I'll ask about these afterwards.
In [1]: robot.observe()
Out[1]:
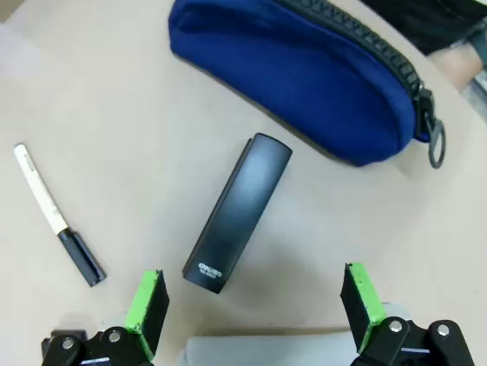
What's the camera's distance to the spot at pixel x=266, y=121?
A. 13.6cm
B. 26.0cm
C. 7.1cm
B. 26.0cm
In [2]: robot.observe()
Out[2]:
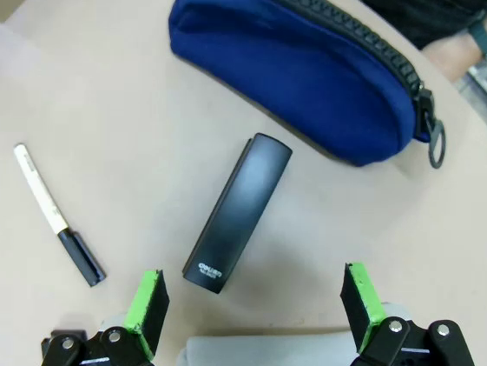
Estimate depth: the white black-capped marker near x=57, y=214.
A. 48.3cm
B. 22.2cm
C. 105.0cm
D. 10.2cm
B. 22.2cm
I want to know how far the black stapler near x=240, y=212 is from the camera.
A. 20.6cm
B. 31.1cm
A. 20.6cm
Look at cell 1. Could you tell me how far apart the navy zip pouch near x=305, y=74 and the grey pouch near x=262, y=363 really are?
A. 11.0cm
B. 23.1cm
B. 23.1cm
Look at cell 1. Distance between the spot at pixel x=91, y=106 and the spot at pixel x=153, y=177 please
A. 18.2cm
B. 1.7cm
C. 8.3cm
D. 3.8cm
C. 8.3cm
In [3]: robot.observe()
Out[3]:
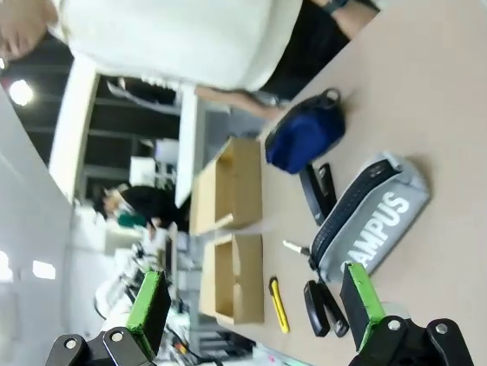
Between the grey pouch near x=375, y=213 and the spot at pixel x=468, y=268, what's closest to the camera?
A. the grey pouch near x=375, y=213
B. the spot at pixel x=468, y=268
B. the spot at pixel x=468, y=268
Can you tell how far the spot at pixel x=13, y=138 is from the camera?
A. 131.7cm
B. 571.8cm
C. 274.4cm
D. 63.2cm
C. 274.4cm
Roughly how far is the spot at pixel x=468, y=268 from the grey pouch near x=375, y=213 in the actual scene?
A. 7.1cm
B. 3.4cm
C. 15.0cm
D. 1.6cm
C. 15.0cm
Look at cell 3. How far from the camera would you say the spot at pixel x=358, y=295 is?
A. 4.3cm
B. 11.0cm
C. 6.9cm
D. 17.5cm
B. 11.0cm
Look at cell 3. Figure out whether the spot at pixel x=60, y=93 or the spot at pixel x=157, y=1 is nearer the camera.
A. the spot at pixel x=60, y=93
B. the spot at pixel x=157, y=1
B. the spot at pixel x=157, y=1
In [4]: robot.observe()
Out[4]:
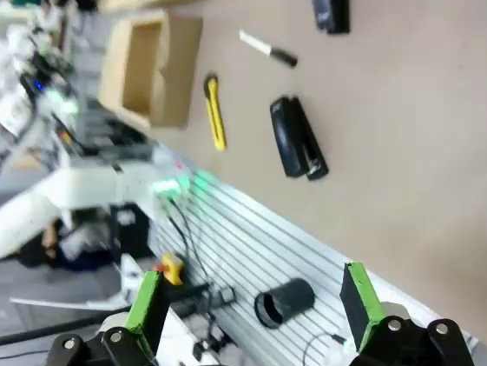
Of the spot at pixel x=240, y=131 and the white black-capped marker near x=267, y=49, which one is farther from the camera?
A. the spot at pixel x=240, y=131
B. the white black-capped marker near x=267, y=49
A. the spot at pixel x=240, y=131
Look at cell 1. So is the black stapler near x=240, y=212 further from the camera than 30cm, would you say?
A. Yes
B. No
B. No
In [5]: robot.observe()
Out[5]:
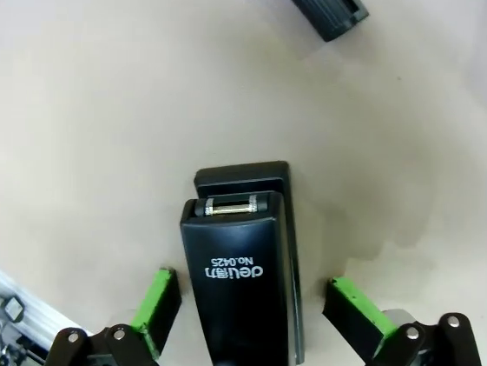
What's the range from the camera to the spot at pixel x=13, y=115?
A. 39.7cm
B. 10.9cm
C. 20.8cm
B. 10.9cm
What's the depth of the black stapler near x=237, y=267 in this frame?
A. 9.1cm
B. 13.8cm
A. 9.1cm
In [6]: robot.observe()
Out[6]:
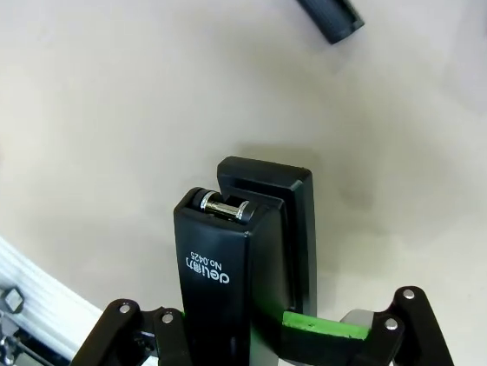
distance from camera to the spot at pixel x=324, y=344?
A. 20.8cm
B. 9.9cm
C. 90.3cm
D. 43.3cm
B. 9.9cm
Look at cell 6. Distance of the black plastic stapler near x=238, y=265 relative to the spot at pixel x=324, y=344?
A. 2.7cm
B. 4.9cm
B. 4.9cm
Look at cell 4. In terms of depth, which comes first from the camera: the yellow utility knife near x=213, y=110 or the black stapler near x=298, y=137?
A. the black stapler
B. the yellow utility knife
A. the black stapler
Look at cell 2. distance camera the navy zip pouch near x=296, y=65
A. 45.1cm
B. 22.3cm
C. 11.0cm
B. 22.3cm
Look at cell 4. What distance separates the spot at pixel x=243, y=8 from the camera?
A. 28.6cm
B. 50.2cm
B. 50.2cm
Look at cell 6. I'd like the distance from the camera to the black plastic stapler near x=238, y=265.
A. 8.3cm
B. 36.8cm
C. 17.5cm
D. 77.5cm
A. 8.3cm
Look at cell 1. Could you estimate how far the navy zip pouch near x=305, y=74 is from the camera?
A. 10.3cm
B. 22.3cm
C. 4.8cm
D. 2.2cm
B. 22.3cm
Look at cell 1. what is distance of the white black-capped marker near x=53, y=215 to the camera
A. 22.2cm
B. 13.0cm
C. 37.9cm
A. 22.2cm
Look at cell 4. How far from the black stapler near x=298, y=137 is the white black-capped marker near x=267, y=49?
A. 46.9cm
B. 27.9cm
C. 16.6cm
C. 16.6cm
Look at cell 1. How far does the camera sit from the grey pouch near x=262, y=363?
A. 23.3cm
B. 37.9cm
A. 23.3cm
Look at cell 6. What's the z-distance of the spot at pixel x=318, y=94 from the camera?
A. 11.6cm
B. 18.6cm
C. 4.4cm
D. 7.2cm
A. 11.6cm
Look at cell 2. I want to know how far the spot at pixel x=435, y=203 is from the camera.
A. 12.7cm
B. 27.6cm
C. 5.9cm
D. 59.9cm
B. 27.6cm
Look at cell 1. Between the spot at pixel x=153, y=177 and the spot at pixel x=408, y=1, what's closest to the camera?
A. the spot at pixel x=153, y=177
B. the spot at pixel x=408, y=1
A. the spot at pixel x=153, y=177
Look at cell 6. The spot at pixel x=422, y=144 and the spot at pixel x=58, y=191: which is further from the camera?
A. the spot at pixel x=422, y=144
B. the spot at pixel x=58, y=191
B. the spot at pixel x=58, y=191
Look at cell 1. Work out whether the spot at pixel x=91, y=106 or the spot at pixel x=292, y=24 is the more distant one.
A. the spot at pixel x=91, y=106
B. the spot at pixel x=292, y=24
A. the spot at pixel x=91, y=106
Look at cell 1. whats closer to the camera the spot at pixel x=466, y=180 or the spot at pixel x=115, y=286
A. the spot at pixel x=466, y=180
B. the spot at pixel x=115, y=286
B. the spot at pixel x=115, y=286
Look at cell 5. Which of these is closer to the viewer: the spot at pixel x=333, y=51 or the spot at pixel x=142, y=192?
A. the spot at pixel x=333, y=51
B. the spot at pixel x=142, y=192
A. the spot at pixel x=333, y=51
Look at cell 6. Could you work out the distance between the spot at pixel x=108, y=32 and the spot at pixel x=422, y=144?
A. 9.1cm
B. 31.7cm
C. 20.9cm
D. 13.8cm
D. 13.8cm
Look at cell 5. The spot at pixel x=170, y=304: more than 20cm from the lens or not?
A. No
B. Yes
A. No
